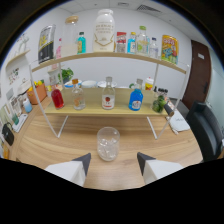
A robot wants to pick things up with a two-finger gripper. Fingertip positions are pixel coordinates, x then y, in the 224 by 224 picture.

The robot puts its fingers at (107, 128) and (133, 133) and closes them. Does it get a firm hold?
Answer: No

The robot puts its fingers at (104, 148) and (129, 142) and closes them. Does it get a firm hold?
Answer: No

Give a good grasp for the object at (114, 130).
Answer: [[94, 140], [122, 141]]

